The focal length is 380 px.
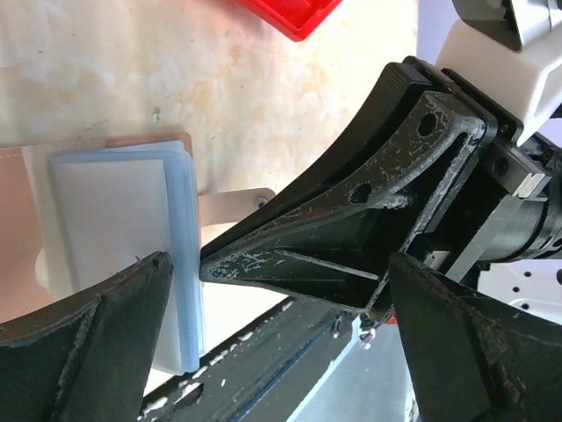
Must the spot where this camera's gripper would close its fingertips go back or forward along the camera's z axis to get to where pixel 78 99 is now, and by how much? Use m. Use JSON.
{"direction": "forward", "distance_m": 0.026}

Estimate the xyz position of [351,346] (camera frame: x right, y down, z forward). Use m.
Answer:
(0.095, 0.183, 0.511)

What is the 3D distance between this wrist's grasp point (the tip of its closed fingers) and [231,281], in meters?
0.03

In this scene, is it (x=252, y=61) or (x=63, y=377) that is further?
(x=252, y=61)

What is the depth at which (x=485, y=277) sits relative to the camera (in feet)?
1.42

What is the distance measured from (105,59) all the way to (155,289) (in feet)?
0.40

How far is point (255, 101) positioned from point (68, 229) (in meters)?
0.17

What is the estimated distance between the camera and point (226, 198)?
0.27m

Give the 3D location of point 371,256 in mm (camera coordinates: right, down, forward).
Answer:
(39, 20, 167)

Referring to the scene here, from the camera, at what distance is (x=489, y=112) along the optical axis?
0.12 m

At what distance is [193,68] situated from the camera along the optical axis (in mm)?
233

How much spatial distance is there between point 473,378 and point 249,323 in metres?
0.24

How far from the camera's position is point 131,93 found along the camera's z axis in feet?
0.65

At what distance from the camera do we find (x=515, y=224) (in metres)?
0.16

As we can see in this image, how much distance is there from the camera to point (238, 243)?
159 millimetres

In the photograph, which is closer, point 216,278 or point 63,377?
point 63,377

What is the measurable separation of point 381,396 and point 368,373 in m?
0.12

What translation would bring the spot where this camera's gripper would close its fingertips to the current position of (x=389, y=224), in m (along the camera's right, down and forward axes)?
(0.046, -0.014, 0.007)

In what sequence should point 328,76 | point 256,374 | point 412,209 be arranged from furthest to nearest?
point 328,76 > point 256,374 > point 412,209

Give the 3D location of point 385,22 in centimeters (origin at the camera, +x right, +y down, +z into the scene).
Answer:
(14.4, -26.1, 52.3)

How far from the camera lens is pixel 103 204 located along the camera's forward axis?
0.16m

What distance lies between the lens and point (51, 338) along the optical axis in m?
0.07

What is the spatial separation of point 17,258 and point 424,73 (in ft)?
0.60

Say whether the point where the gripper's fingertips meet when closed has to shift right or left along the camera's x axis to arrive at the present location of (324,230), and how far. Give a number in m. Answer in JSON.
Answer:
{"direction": "right", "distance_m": 0.019}

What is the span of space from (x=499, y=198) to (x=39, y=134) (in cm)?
18.3

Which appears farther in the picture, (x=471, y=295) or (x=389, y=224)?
(x=389, y=224)

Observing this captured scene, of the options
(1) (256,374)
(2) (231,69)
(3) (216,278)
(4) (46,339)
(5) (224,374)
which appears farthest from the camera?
(1) (256,374)
